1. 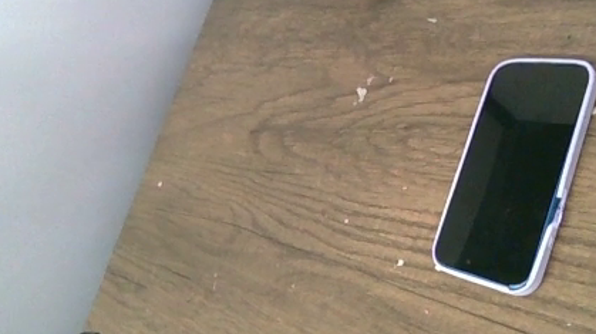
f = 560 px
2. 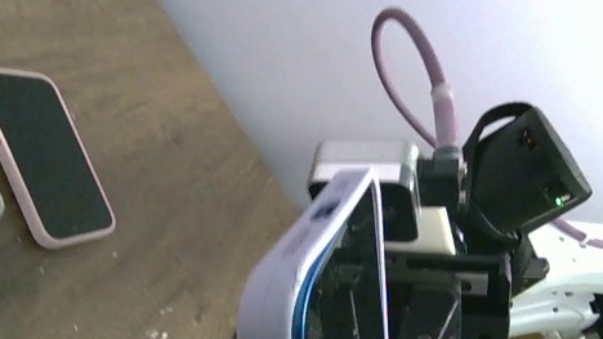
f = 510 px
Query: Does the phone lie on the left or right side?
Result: left
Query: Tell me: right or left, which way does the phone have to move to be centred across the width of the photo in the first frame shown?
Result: left
